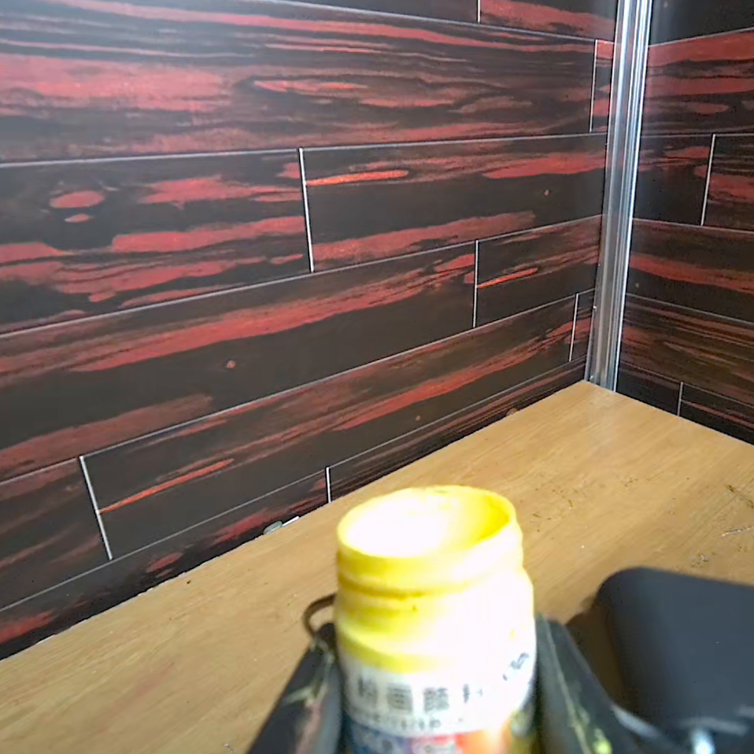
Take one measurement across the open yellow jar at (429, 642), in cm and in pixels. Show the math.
Real size: about 2.9 cm
Edge pixels: (338, 649), (534, 635)
Apparent size = sqrt((534 - 338)^2 + (649 - 635)^2) = 196 px
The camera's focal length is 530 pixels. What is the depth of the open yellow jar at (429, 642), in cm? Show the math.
Depth = focal length * real size / apparent size = 530 * 2.9 / 196 = 7.8 cm
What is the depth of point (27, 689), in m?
0.416
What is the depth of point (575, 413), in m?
0.794
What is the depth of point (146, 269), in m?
0.436
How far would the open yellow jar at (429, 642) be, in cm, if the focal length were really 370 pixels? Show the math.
Depth = focal length * real size / apparent size = 370 * 2.9 / 196 = 5.5 cm
